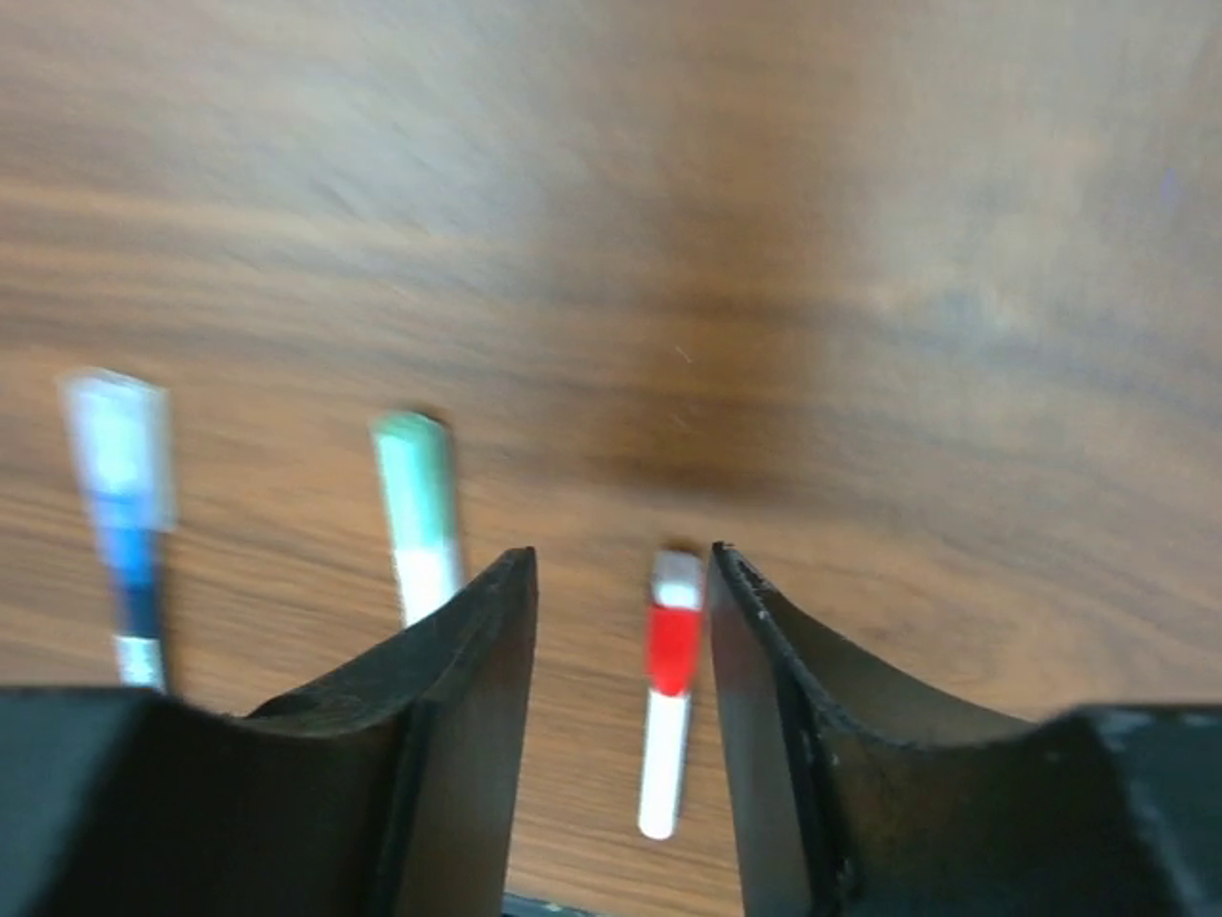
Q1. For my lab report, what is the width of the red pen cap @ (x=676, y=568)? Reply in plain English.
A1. The red pen cap @ (x=676, y=568) is roughly 1.1cm across.

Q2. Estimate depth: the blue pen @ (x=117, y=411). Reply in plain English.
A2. Measured from the camera, the blue pen @ (x=117, y=411) is 17.1cm away.

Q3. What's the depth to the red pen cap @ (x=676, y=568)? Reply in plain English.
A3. The estimated depth of the red pen cap @ (x=676, y=568) from the camera is 17.3cm.

